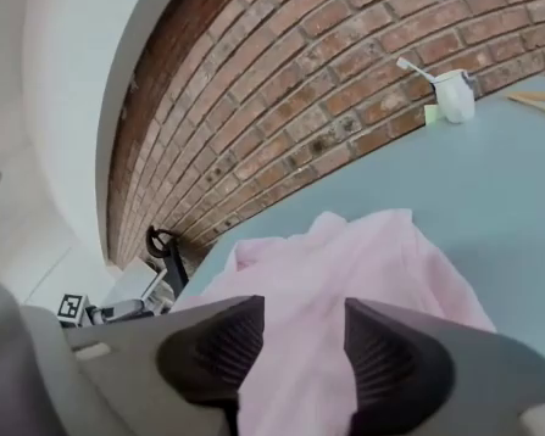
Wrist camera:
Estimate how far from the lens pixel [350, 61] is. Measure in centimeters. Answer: About 29.7 cm
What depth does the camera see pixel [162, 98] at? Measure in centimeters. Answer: About 52.6 cm
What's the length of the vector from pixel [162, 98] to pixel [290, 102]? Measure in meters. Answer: About 0.456 m
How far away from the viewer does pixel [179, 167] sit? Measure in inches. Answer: About 27.4 in
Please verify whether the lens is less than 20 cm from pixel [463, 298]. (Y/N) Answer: Y
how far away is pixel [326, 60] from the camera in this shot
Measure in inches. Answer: About 12.4 in
